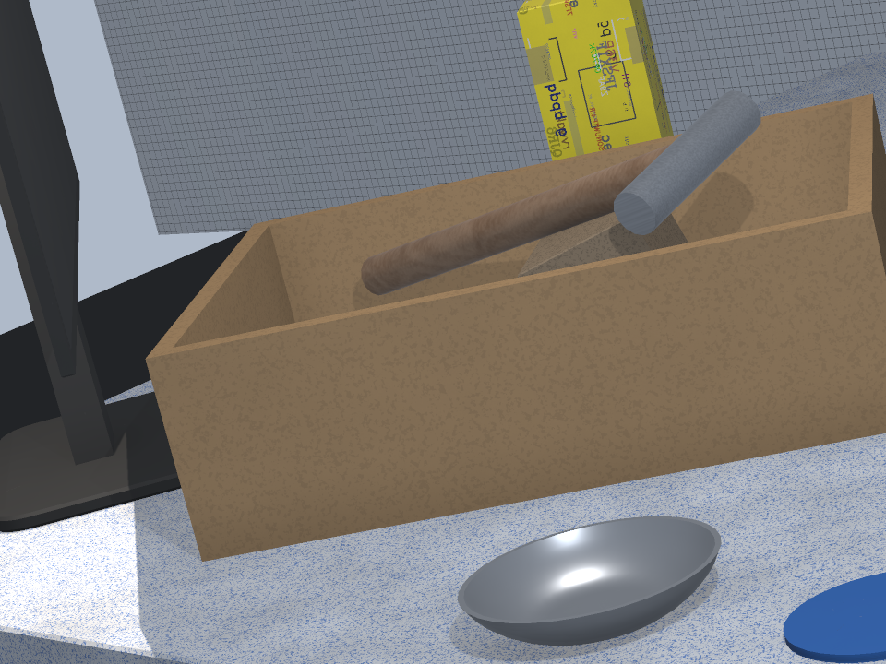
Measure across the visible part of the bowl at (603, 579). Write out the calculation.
Physical span ≈ 12.0 cm
Endpoints: (468, 614), (718, 551)
Span in the image = √((718 - 468)² + (614 - 551)²) = 258 px
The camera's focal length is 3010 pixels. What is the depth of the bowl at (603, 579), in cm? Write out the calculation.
Distance = focal length × physical span / span in the image = 3010 × 12.0 / 258 = 140.0 cm
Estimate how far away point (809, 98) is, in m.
2.48
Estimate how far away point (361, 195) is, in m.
6.83
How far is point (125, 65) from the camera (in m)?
7.20
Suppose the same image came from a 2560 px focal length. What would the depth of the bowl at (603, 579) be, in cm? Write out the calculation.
Distance = focal length × physical span / span in the image = 2560 × 12.0 / 258 = 119.1 cm
